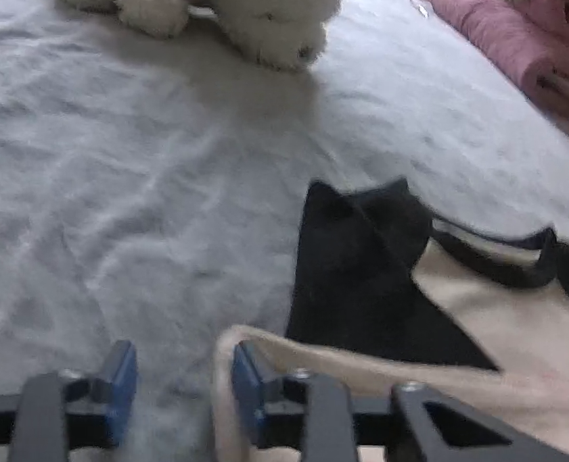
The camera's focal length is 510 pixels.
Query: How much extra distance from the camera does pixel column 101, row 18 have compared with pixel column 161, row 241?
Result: The range offset of pixel column 101, row 18 beyond pixel column 161, row 241 is 19.0 cm.
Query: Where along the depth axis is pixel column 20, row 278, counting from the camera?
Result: The estimated depth of pixel column 20, row 278 from the camera is 18.0 cm.
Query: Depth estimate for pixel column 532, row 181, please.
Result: The camera depth at pixel column 532, row 181 is 51.3 cm.
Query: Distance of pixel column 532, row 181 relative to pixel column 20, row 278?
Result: Pixel column 20, row 278 and pixel column 532, row 181 sit about 51.1 cm from each other.
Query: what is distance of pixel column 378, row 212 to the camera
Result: The estimated depth of pixel column 378, row 212 from the camera is 30.0 cm.
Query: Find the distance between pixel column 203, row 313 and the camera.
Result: Pixel column 203, row 313 has a depth from the camera of 20.5 cm.
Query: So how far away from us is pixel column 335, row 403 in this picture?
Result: The estimated depth of pixel column 335, row 403 from the camera is 9.4 cm.
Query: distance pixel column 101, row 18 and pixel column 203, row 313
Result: distance from pixel column 101, row 18 to pixel column 203, row 313 is roughly 34.2 cm
